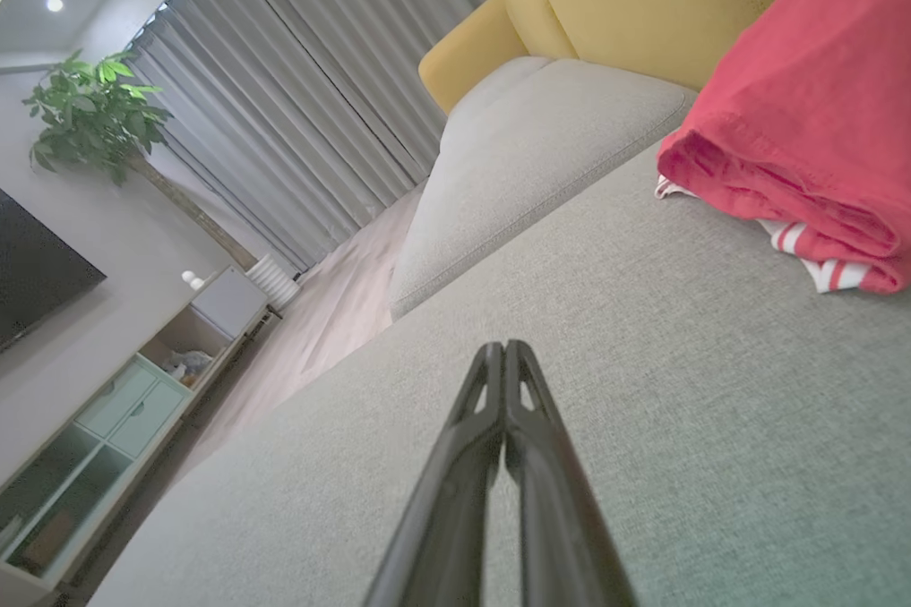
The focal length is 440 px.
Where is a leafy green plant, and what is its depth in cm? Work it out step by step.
Position in the image: (90, 110)
Endpoints: (42, 167), (132, 83)
Apparent span = √((132 - 42)² + (167 - 83)²) = 123 px
Physical span ≈ 72.0 cm
Distance = focal length × physical span / apparent span = 440 × 72.0 / 123 = 257.6 cm
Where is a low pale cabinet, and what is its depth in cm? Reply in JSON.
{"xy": [104, 428], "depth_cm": 176.7}
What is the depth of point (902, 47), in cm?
16.5
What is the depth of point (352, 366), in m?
0.439
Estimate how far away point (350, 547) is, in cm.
23.7
